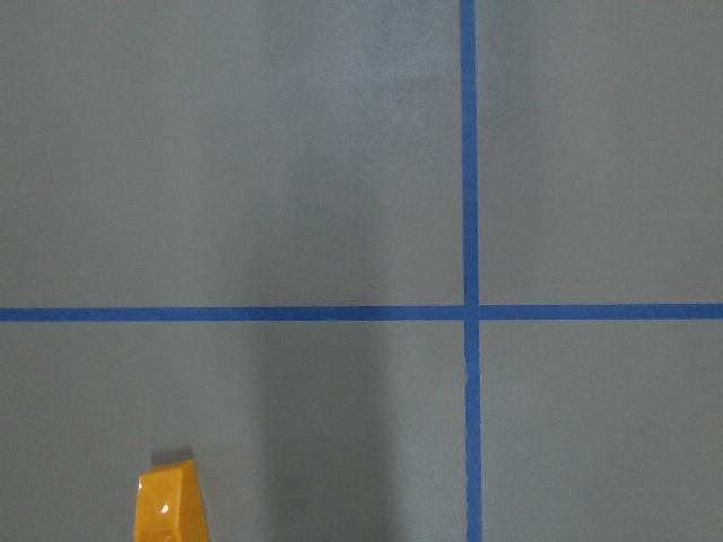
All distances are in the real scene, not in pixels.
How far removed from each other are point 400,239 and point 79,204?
0.765 ft

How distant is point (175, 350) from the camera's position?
36.8 cm

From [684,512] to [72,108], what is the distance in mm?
498

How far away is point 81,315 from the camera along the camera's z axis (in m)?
0.376

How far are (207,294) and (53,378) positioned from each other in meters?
0.131

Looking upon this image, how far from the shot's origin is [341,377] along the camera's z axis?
354 millimetres

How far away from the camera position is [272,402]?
0.359 m

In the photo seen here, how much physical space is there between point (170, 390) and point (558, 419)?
264 mm

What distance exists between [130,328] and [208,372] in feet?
0.214

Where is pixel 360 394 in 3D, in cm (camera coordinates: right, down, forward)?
(-0.1, 8.5, 35.3)

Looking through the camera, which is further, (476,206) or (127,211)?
(127,211)

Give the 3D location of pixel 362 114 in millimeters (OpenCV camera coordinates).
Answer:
(-1, -106, 356)

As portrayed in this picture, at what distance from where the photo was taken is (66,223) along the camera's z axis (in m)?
0.378

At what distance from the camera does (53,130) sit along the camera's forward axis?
15.00 inches

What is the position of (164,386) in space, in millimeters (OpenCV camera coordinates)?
(-140, 83, 368)

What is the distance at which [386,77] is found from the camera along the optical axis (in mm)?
355

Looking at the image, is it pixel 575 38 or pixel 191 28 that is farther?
pixel 191 28

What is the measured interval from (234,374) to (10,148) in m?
0.237

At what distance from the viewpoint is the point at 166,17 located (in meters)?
0.373

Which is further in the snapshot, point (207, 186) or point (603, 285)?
point (207, 186)

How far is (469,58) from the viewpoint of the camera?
1.144 feet
